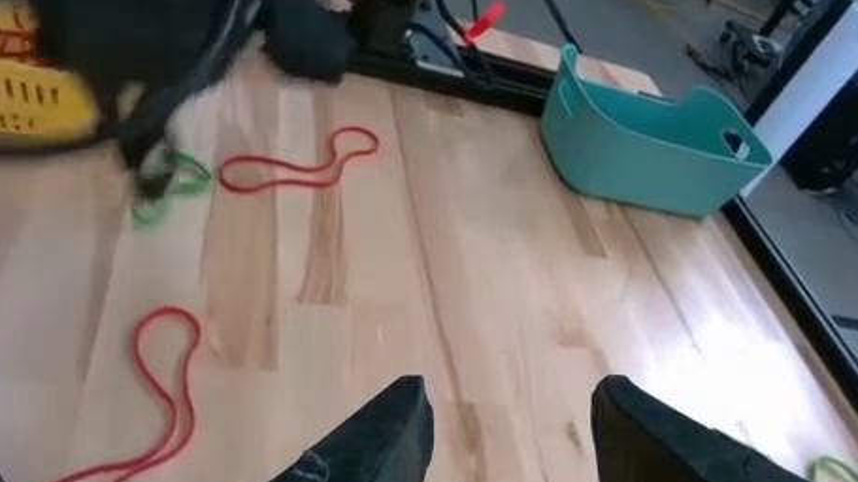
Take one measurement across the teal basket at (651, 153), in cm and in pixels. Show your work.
True span ~ 19.7 cm
Edge pixels: (546, 109), (754, 176)
Span in pixels = sqrt((754 - 546)**2 + (176 - 109)**2) = 219 px
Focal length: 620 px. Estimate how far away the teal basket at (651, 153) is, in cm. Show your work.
Depth = focal length * true span / span in pixels = 620 * 19.7 / 219 = 55.8 cm
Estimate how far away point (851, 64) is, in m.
1.65
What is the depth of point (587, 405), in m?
0.39
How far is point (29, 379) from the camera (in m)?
0.27
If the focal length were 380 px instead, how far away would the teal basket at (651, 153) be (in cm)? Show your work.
Depth = focal length * true span / span in pixels = 380 * 19.7 / 219 = 34.2 cm
